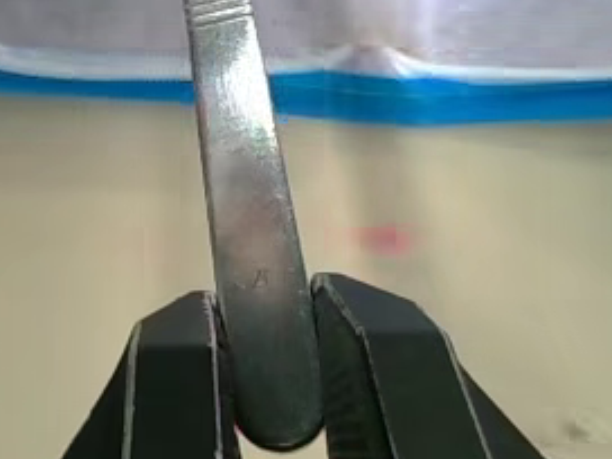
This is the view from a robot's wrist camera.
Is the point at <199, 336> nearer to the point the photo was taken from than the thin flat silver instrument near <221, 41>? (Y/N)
Y.
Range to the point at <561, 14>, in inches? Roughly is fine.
7 inches.
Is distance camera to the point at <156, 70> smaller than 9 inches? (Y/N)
Y.
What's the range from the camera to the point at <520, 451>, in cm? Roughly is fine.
7 centimetres.
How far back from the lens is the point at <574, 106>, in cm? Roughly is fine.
18 centimetres.
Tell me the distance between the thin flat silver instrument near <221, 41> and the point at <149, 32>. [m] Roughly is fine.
0.06 metres.
